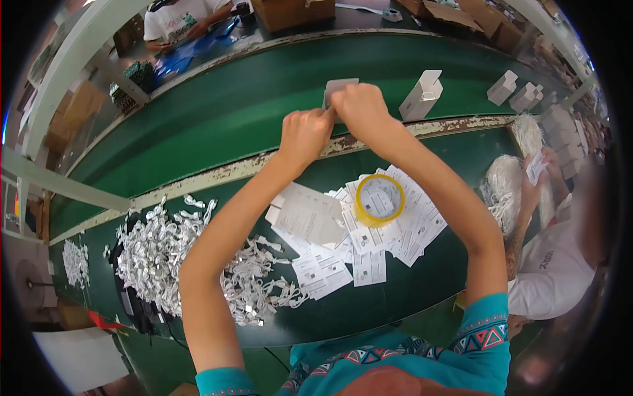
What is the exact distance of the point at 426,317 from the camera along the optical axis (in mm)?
924

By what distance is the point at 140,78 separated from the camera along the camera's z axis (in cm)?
47.1

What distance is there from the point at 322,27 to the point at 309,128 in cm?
58.2

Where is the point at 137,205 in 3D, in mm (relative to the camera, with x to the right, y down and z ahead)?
(-520, 40, 447)

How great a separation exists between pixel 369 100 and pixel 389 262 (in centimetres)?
31.5

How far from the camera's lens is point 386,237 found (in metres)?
0.38

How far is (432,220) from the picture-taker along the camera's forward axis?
15.08 inches

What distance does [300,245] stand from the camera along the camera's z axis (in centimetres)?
40.4

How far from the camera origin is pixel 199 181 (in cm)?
45.0

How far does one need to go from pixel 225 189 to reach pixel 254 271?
0.20m

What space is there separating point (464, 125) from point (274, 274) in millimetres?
627

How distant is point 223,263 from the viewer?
27.1 centimetres

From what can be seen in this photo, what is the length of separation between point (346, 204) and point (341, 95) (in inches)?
8.40

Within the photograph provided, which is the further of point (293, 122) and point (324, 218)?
point (324, 218)

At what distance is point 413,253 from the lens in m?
0.38

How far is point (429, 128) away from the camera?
43.5 cm

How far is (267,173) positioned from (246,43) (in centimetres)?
57.1

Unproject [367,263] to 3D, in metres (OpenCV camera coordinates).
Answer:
(0.119, 0.146, 0.389)

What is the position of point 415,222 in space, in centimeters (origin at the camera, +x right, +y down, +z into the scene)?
(22.3, 6.3, 38.2)
